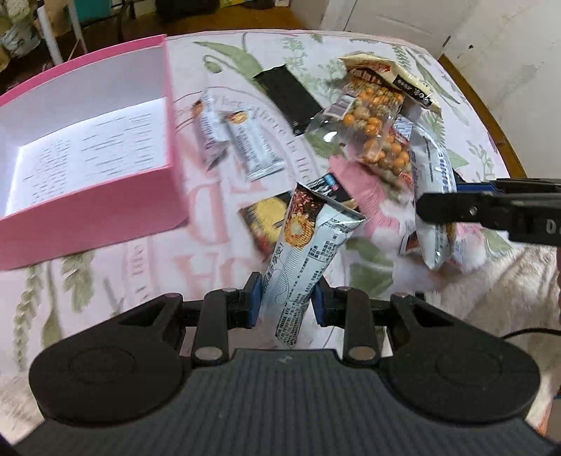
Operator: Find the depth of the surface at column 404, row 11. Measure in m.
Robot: 1.044 meters.
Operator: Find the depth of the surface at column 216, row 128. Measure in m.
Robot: 0.281 meters.
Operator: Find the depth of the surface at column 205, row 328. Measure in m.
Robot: 0.075 meters.
